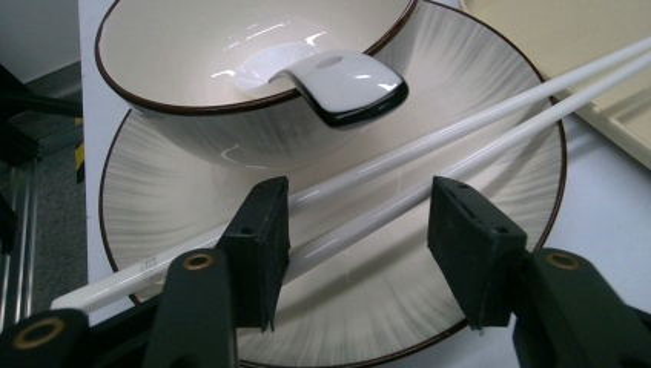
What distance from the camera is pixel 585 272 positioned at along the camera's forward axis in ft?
0.199

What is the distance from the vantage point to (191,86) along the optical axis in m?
0.141

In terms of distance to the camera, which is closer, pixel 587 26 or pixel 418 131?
pixel 418 131

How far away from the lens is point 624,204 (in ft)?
0.419

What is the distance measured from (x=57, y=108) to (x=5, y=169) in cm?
29.6

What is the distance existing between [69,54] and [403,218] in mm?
1434

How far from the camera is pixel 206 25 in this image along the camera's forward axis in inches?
5.80

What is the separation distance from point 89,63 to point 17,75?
4.123ft

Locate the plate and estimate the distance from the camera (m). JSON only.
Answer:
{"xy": [492, 131], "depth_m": 0.143}

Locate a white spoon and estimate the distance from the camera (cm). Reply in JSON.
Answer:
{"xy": [338, 82], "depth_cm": 6.5}

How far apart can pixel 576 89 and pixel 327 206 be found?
123 mm

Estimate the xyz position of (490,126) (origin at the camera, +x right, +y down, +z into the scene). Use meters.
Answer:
(0.071, -0.025, 0.143)

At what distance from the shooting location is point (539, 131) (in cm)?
12.2

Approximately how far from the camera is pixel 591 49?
167mm

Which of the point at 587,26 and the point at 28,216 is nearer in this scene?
the point at 587,26

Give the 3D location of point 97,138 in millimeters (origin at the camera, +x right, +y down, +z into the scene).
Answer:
(-134, -27, 194)

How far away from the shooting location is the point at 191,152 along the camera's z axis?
0.112 meters

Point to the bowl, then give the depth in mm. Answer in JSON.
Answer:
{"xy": [191, 69], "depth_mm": 143}

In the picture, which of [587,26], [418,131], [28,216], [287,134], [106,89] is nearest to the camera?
[287,134]

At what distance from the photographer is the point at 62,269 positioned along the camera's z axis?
2.964ft
